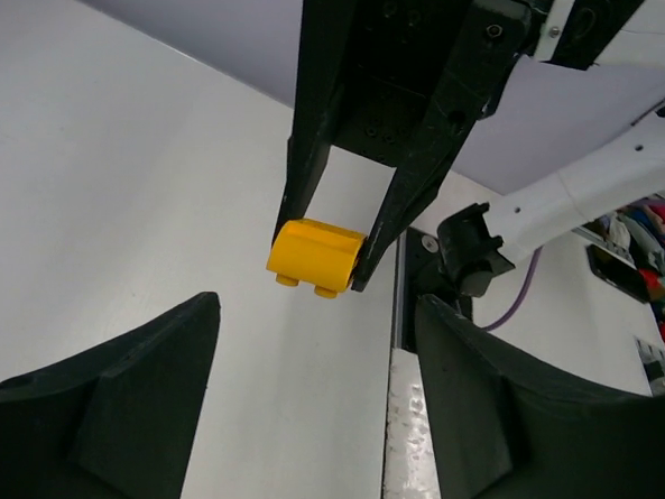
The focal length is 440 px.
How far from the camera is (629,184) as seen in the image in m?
0.406

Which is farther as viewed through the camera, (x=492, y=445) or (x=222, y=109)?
(x=222, y=109)

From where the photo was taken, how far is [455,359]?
0.096 meters

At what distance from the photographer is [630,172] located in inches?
15.82

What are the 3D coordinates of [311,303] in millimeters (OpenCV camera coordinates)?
(-25, 62, 508)

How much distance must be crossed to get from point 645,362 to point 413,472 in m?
0.562

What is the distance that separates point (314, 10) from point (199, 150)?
426 millimetres

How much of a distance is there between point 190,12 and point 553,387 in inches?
28.46

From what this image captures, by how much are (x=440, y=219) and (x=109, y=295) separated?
1.623 feet

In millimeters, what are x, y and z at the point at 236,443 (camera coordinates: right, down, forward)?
(-86, 174, 389)

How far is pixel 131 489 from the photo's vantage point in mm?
85

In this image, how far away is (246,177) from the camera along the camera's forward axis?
566 mm

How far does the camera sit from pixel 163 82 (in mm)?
591

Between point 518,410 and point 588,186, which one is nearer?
point 518,410

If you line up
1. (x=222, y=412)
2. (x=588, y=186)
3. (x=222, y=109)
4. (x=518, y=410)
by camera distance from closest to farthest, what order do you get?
(x=518, y=410) → (x=222, y=412) → (x=588, y=186) → (x=222, y=109)

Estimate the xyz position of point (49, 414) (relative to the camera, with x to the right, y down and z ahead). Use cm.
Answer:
(-4.0, 2.3, 6.1)

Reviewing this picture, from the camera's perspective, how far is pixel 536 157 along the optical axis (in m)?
0.765

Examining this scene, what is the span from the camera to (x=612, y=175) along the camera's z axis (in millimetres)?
411

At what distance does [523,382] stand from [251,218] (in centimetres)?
48.4

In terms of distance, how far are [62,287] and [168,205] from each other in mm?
143

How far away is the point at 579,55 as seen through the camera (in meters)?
0.252

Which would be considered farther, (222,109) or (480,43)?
(222,109)

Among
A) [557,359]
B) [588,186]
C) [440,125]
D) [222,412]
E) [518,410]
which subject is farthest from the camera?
[557,359]
